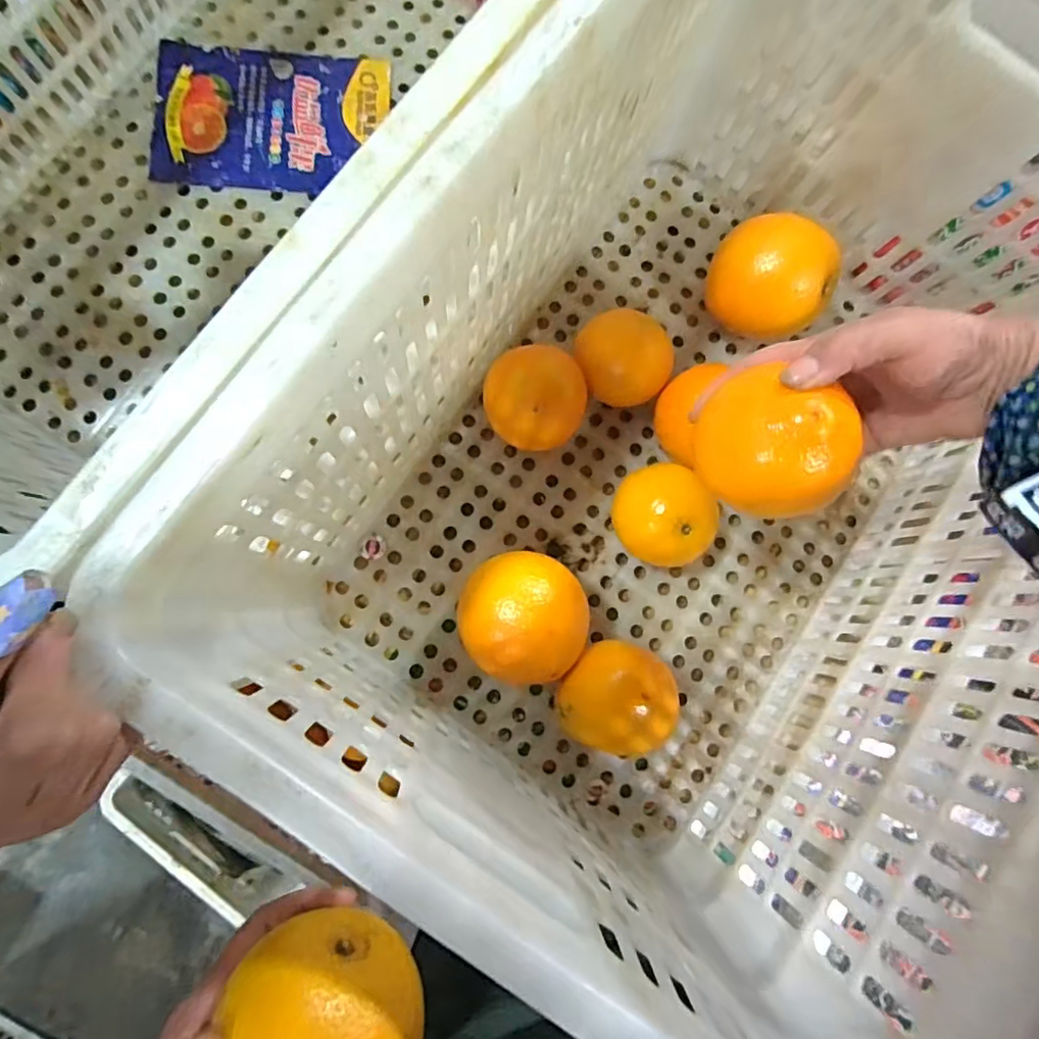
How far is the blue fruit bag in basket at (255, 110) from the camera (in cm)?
56.7
